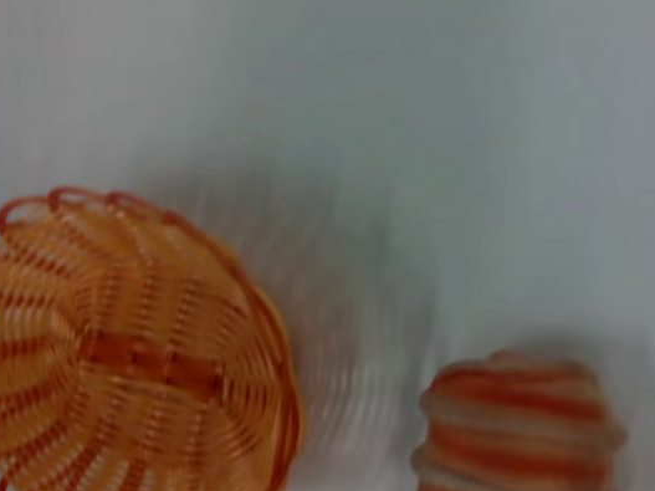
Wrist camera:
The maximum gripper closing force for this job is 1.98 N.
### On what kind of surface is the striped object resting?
The striped object is resting on a plain, pale grey surface.

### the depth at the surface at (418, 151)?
0.282 m

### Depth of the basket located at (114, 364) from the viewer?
0.332 m

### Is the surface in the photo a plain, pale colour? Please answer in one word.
Yes.

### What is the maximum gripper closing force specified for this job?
The maximum gripper closing force specified for this job is 1.98 N.

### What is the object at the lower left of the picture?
The object at the lower left is a woven wicker basket.

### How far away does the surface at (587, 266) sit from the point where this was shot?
0.249 m

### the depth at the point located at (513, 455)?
0.217 m

